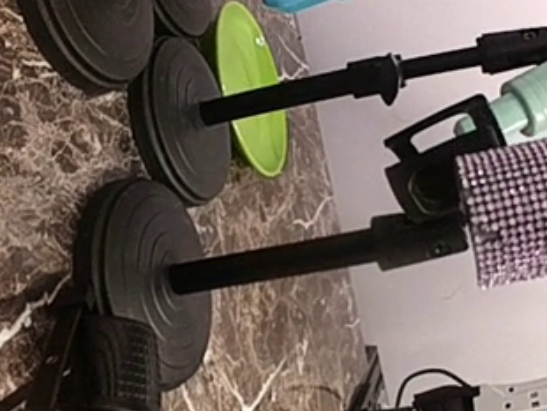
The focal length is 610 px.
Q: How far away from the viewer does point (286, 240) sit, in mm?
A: 568
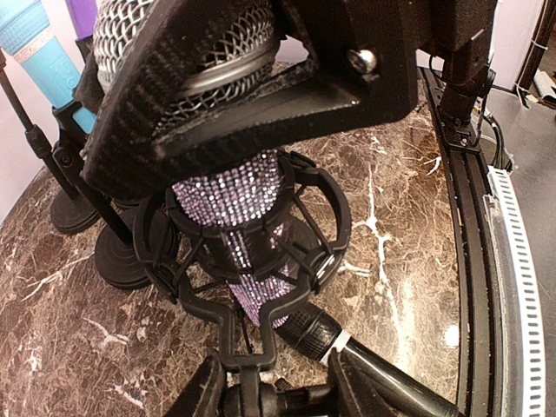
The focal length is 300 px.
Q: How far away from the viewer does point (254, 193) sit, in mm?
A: 96
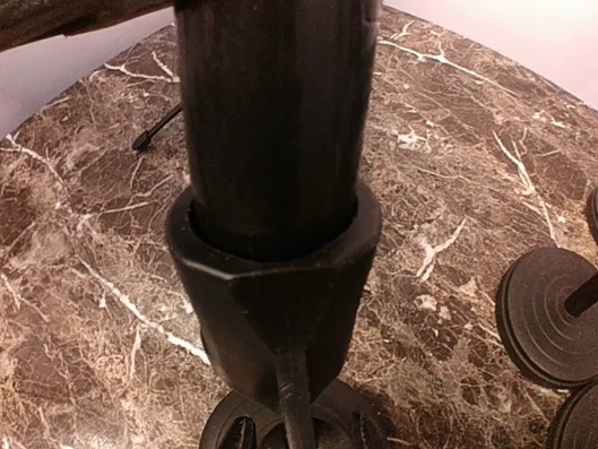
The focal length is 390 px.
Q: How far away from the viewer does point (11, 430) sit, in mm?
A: 206
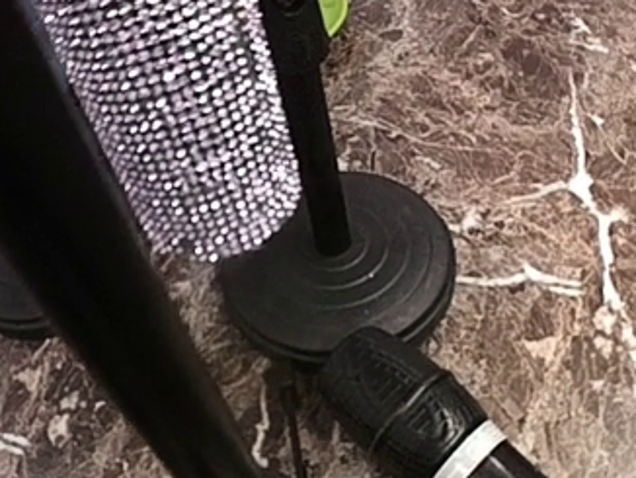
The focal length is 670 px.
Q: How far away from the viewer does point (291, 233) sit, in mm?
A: 320
